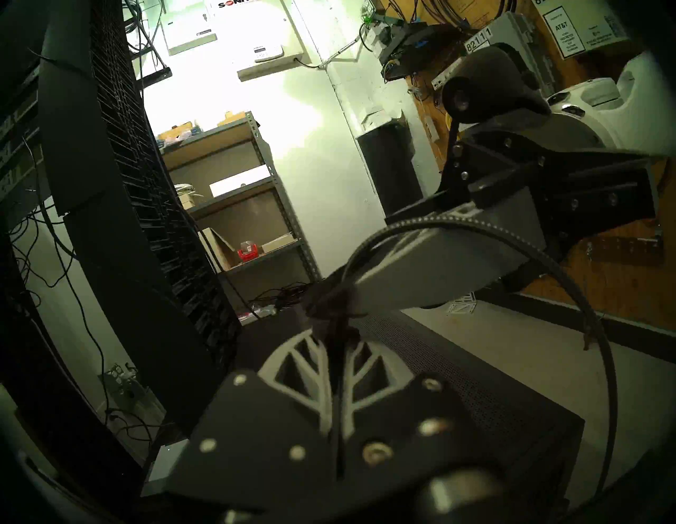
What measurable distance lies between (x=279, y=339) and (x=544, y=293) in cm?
120.3

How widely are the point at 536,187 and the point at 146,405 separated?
166.3 centimetres

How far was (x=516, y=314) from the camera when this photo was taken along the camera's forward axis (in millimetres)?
1284

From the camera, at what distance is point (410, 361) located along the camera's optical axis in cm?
31.9

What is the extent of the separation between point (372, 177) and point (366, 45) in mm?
813

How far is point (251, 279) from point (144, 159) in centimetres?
122.6

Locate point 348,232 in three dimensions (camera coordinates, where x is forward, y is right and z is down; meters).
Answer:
(1.845, 0.090, -0.198)

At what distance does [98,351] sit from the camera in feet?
3.32

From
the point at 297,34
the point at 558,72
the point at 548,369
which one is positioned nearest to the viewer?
the point at 558,72

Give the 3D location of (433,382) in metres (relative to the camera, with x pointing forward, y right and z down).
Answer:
(0.075, 0.030, 0.037)

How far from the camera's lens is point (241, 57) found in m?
1.46

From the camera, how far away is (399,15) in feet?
3.49

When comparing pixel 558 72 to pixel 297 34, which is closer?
pixel 558 72

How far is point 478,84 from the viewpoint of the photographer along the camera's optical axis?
0.11 meters

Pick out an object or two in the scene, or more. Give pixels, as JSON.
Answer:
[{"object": "cable", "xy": [414, 220]}]

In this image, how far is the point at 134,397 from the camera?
1055 millimetres

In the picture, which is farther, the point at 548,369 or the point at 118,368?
the point at 118,368

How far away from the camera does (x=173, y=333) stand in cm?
42.8
